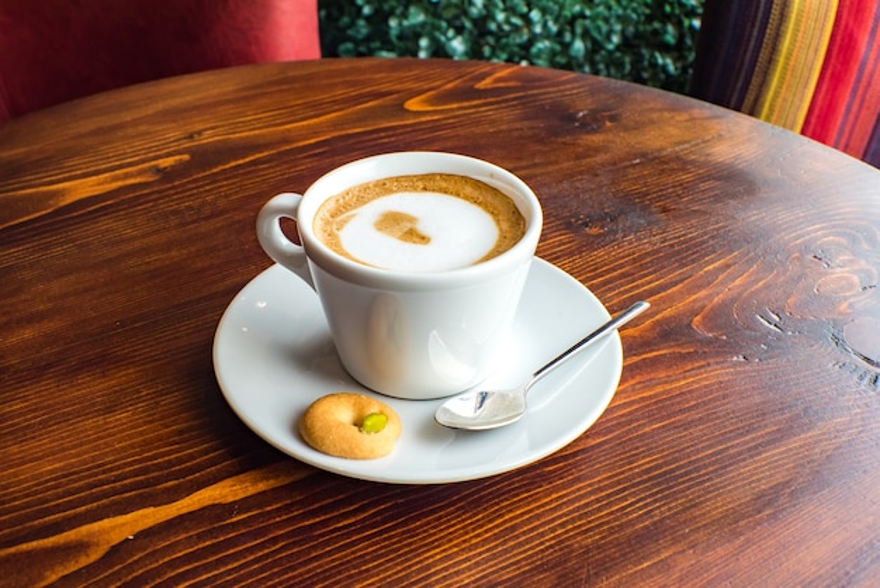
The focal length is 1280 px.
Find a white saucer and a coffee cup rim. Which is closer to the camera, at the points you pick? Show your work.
White saucer: at (425, 450), depth ≈ 45.0 cm
Coffee cup rim: at (415, 168), depth ≈ 52.0 cm
Depths: 45.0 < 52.0
Closer: white saucer
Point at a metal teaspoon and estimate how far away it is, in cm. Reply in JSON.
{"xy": [516, 397], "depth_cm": 47.3}
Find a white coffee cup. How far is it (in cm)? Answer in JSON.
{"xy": [406, 304], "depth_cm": 45.4}
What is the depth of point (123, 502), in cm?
44.1
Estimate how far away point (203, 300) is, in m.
0.536
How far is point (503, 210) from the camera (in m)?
0.503
